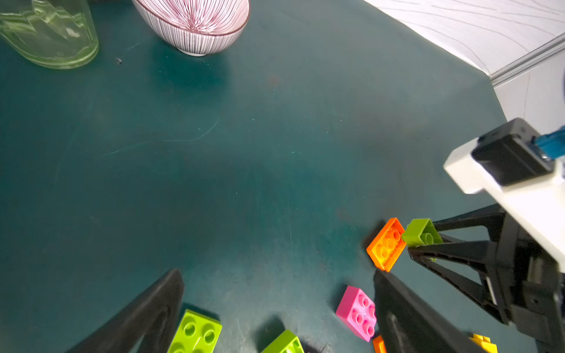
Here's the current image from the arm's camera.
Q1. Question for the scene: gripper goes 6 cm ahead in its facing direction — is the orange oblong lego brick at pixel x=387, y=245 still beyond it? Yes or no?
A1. Yes.

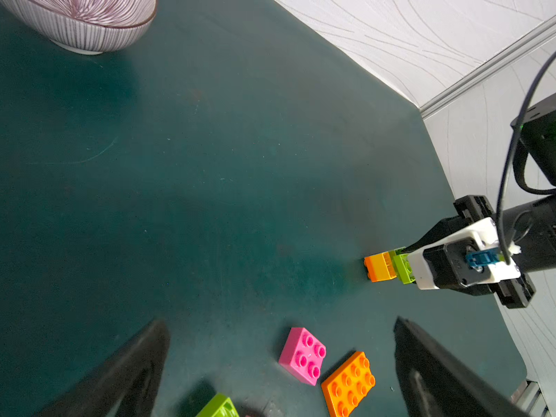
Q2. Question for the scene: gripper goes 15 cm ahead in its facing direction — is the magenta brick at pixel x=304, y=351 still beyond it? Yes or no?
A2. No.

